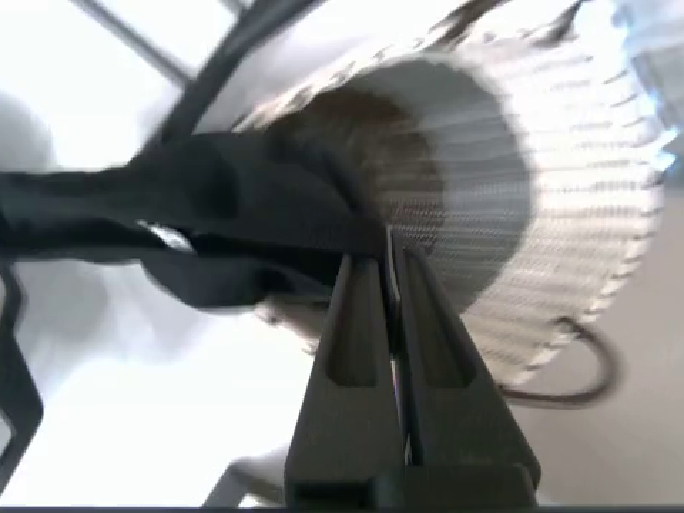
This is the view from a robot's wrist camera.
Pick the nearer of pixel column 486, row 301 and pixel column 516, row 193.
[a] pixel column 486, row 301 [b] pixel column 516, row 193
a

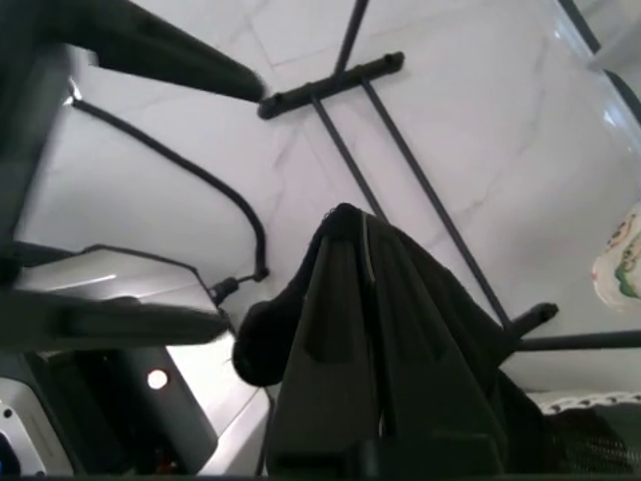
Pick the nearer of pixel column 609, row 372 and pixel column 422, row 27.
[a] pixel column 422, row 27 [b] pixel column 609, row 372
b

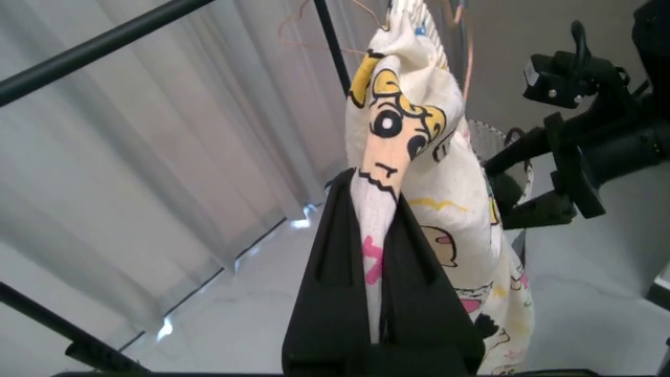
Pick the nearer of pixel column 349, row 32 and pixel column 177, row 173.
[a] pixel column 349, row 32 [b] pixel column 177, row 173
b

